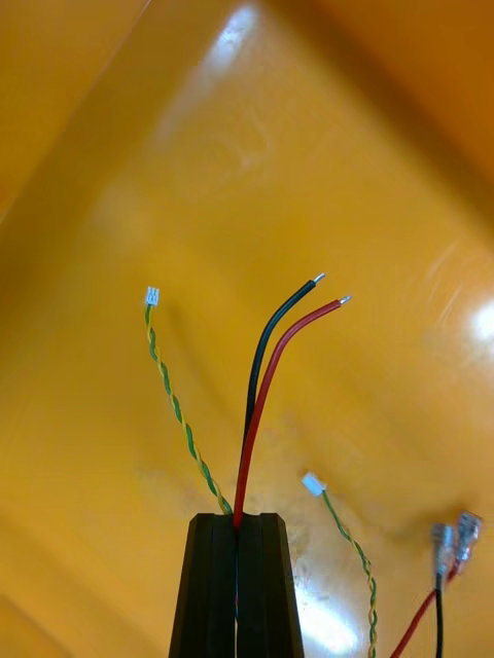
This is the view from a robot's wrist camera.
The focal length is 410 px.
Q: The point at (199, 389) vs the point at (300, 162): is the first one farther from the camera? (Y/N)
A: Y.
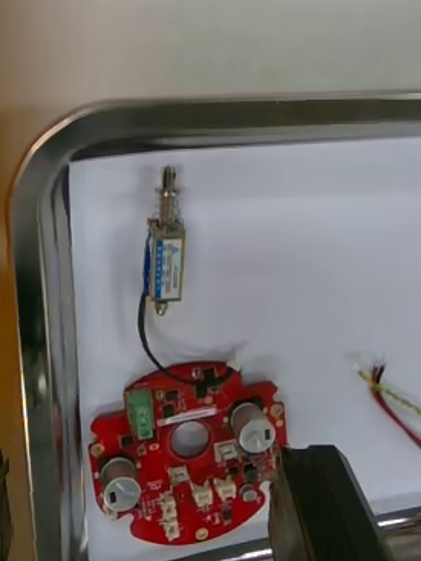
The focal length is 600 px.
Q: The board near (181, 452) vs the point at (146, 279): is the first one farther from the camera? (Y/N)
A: Y.
